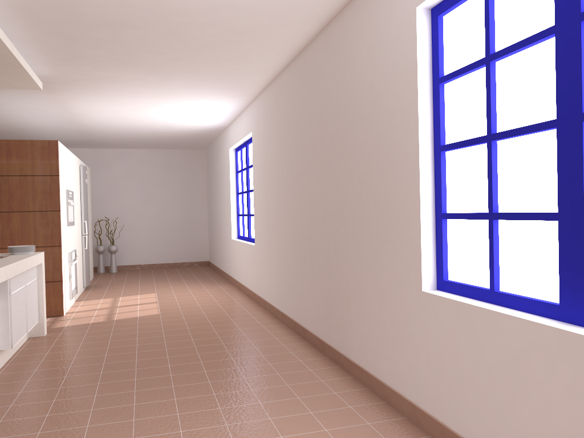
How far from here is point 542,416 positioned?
5.93ft

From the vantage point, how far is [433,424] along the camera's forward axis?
97.7 inches

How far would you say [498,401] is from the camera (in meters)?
2.03

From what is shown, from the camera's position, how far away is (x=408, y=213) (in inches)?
106

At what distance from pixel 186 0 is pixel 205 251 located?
8.01m

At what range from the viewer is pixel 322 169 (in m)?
3.93

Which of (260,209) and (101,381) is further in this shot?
(260,209)

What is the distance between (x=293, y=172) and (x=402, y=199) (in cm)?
206

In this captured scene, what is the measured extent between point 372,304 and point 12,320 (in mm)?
2706

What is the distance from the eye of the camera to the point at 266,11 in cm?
344

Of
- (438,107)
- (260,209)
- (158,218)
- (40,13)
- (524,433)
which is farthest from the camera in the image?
(158,218)

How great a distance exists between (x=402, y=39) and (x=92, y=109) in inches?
194

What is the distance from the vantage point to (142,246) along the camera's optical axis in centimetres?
1053

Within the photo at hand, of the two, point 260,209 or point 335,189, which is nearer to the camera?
point 335,189

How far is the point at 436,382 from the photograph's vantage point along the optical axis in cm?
247

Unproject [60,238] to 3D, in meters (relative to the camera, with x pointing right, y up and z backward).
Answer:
(-2.63, -0.22, -5.74)

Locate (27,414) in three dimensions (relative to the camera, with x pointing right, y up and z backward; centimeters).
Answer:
(-152, -113, -290)

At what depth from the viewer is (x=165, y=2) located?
10.7 feet

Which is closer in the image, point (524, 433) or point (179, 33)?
point (524, 433)

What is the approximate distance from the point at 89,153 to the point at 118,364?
7.36 metres

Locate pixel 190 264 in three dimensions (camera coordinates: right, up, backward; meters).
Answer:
(-2.17, -0.97, -10.80)

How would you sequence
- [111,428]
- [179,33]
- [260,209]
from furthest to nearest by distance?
[260,209] > [179,33] > [111,428]

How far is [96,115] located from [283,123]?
326cm
